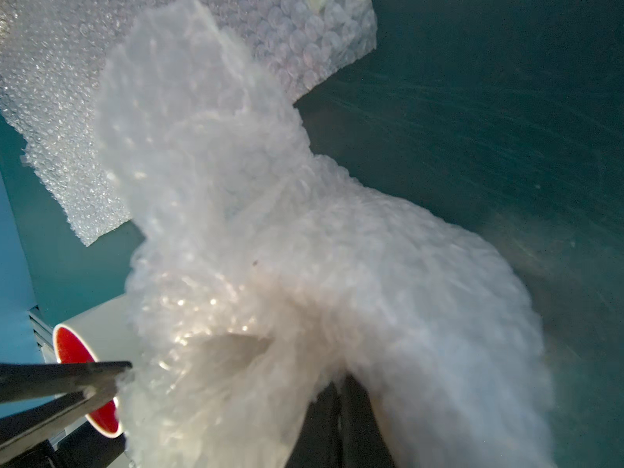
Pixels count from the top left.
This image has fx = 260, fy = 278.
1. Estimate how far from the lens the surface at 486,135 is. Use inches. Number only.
4.3
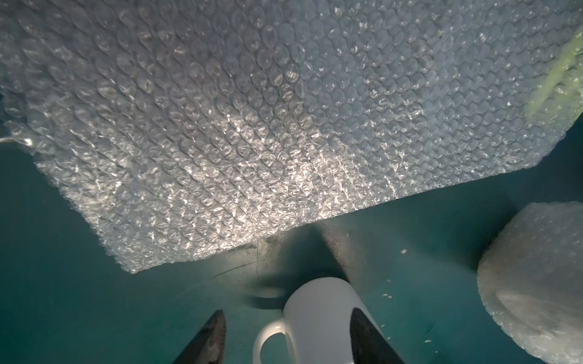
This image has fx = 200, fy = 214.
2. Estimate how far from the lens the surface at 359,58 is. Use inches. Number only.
5.3
